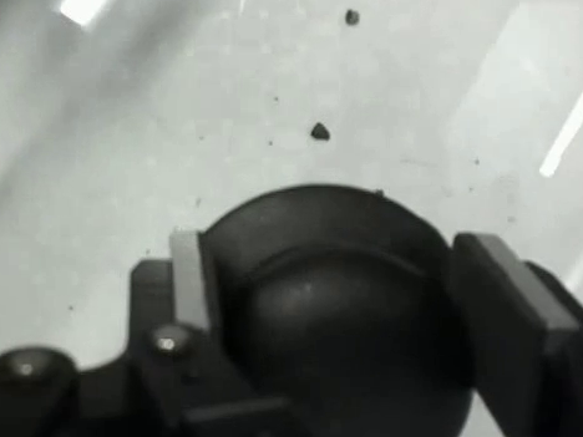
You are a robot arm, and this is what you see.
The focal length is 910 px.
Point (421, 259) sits 16.7 cm from the camera.
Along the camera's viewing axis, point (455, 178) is 28.5 cm out.
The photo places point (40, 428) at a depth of 10.3 cm.
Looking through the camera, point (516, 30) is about 29.2 cm away.
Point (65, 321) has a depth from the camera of 27.8 cm.
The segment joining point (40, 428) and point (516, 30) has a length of 22.8 cm.
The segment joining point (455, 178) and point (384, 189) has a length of 2.1 cm.
